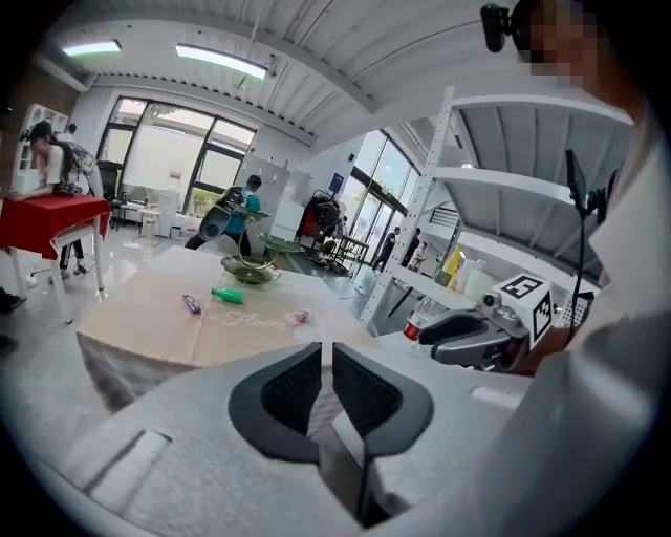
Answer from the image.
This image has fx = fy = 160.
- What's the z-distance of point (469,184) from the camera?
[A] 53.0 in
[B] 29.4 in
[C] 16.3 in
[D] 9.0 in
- [C]
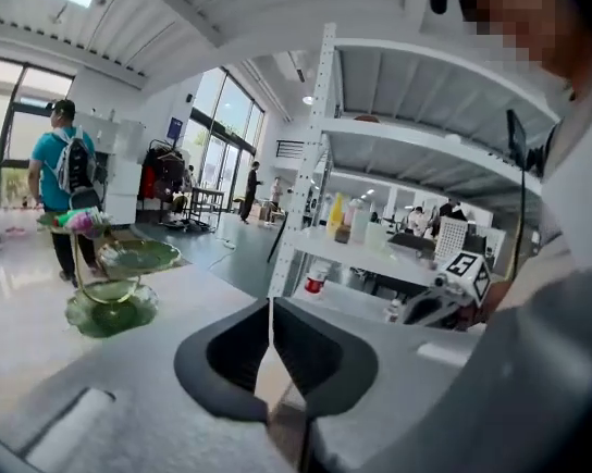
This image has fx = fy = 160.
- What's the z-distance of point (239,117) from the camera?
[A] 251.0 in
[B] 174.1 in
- [B]
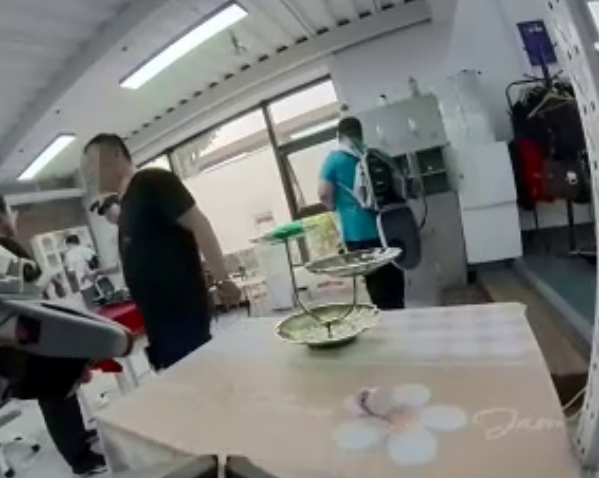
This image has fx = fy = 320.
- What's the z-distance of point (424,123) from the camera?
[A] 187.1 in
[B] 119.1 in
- [B]
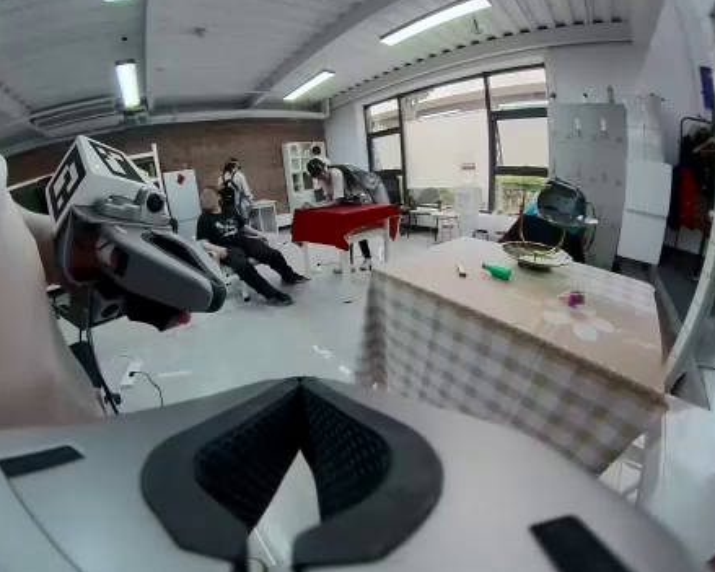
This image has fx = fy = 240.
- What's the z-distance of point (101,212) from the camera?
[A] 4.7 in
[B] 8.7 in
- [A]
